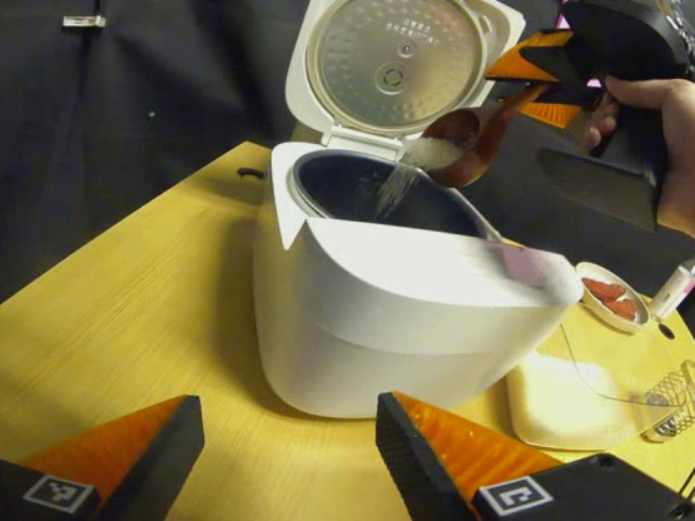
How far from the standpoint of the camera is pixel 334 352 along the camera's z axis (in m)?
0.24

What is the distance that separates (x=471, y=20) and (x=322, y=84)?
0.19 metres

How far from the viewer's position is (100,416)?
0.23 m

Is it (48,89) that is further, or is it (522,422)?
(48,89)

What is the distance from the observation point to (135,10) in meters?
0.57

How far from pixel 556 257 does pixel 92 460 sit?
1.025 feet

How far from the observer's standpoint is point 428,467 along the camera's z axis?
0.328 ft

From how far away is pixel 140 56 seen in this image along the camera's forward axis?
0.63m

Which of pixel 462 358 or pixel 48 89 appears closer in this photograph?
pixel 462 358

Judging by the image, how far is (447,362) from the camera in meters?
0.26

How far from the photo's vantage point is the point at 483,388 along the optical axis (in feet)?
1.04

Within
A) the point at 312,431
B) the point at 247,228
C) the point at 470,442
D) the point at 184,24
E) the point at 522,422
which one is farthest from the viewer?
the point at 184,24

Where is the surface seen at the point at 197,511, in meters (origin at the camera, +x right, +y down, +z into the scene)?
(-0.088, 0.192, 0.201)

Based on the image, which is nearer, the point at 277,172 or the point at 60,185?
the point at 277,172

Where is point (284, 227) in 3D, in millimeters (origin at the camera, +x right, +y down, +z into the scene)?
(-45, -27, 282)

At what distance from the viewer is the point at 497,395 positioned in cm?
39.4

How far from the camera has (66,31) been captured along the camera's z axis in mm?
494

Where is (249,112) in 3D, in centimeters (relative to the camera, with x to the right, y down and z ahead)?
(-19.2, -34.0, 73.8)

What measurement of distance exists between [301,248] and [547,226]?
29.63 inches

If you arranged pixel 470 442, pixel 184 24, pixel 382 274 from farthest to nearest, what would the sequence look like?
pixel 184 24 > pixel 382 274 > pixel 470 442

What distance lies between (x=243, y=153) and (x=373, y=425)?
616 millimetres

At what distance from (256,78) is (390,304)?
0.67 metres

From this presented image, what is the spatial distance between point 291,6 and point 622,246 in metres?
0.94
